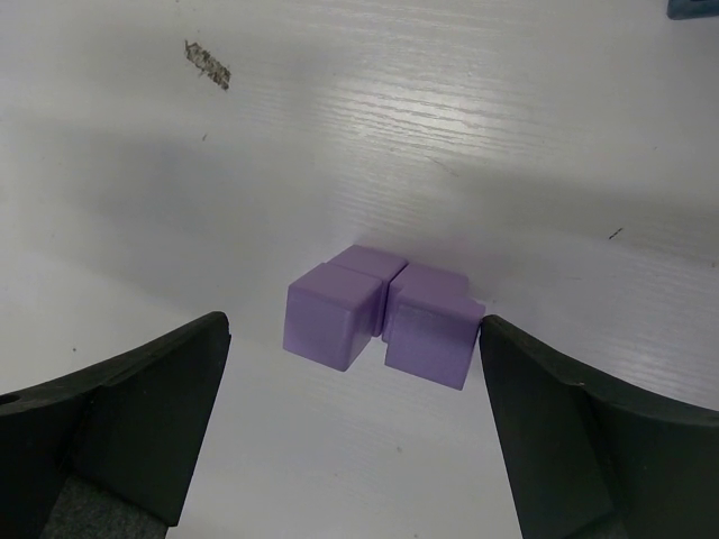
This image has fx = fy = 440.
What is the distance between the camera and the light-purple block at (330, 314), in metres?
Around 0.164 metres.
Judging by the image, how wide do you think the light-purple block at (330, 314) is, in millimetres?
Around 37 millimetres.
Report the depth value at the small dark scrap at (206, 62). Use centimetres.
Around 21.9 centimetres.
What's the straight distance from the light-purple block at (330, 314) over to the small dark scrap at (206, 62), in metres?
Around 0.149 metres.
